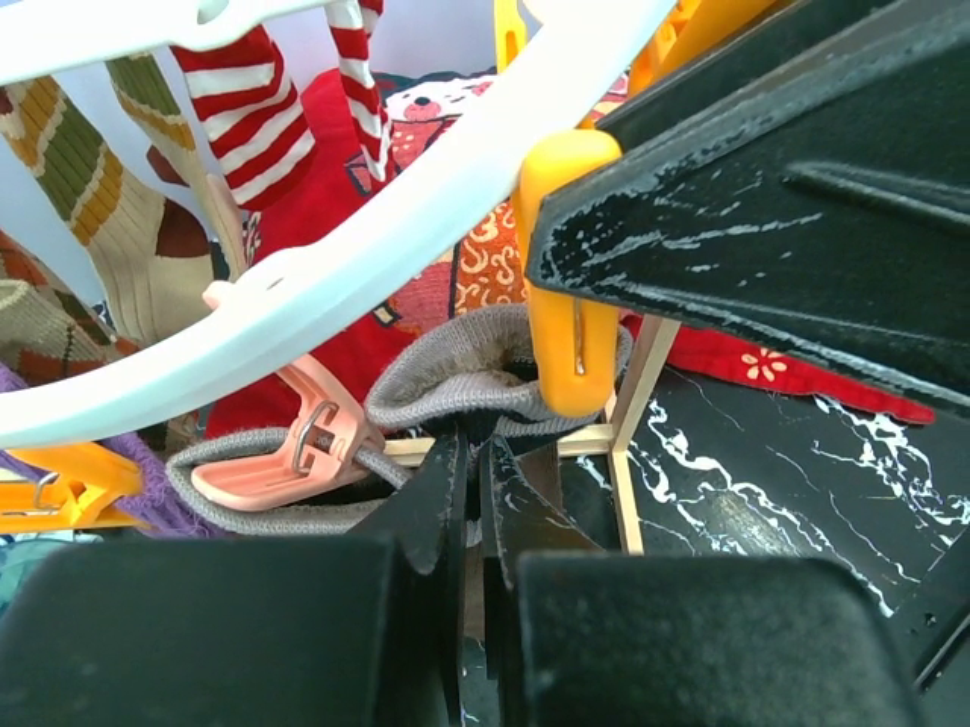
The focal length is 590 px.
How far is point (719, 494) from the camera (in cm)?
49.9
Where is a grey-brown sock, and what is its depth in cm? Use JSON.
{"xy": [470, 364], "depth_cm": 14.2}
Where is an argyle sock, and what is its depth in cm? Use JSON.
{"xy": [106, 197], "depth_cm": 33.8}
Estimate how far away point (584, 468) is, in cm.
51.5
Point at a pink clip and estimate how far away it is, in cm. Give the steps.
Location: (288, 462)
Edges: (248, 510), (348, 392)
Span in the image = sqrt((348 - 248)**2 + (510 - 392)**2) = 155 px
Actual span ~ 3.7 cm
Distance = focal length * actual span / span in the image = 590 * 3.7 / 155 = 14.1 cm
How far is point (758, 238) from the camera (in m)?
0.08
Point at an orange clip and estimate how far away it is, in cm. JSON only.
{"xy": [575, 352], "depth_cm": 10.2}
